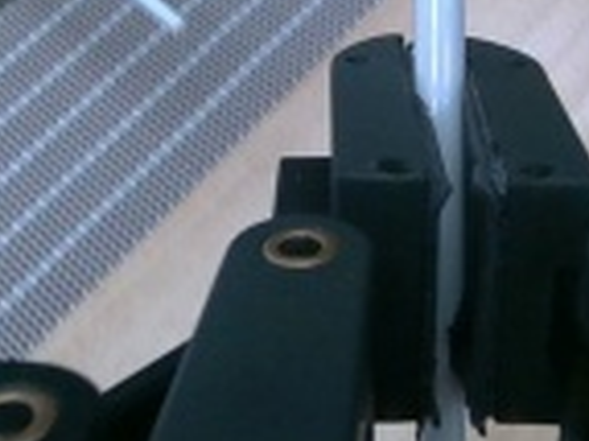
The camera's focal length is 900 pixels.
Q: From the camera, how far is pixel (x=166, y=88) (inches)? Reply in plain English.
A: The depth is 8.9 in.
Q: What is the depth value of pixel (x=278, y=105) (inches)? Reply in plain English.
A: 8.7 in or so.
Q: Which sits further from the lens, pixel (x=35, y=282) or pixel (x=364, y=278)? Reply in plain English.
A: My answer is pixel (x=35, y=282).
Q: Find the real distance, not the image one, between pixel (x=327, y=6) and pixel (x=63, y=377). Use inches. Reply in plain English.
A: roughly 7.0 in
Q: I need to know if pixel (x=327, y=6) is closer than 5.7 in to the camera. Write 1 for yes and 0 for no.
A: 0
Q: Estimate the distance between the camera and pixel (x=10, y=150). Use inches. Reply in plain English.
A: It's about 8.9 in away.
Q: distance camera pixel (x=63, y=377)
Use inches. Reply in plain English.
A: Looks like 2.7 in.
